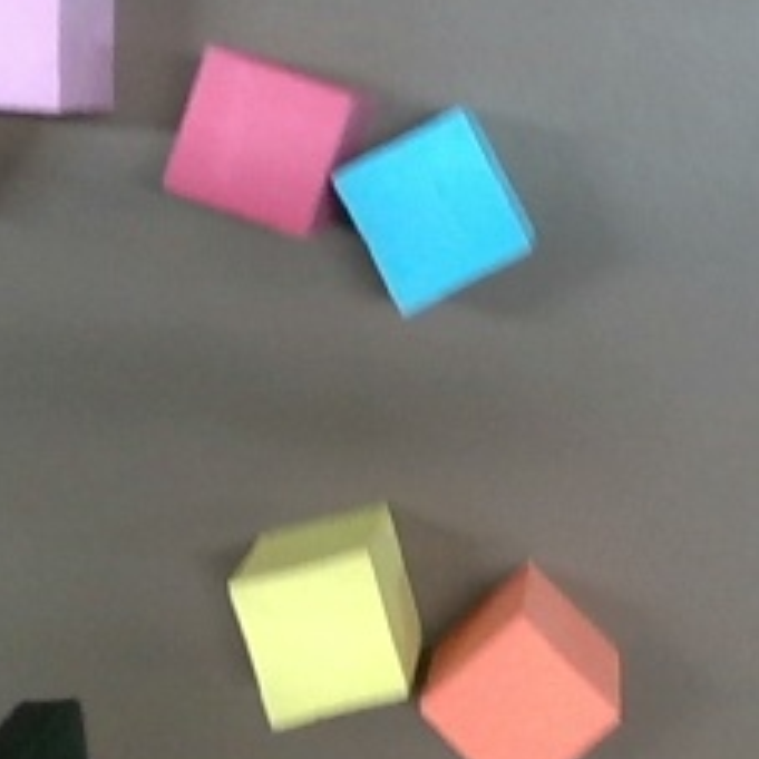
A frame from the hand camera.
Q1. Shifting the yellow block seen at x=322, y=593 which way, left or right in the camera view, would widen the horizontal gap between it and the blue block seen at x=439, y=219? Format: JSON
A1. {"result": "left"}

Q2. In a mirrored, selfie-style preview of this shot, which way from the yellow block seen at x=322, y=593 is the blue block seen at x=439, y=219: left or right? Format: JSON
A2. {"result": "left"}

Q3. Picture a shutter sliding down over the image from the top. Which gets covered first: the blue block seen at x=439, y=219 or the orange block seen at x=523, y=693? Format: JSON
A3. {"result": "the blue block"}

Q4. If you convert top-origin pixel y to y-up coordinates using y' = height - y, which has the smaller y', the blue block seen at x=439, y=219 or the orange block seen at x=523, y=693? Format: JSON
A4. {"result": "the orange block"}

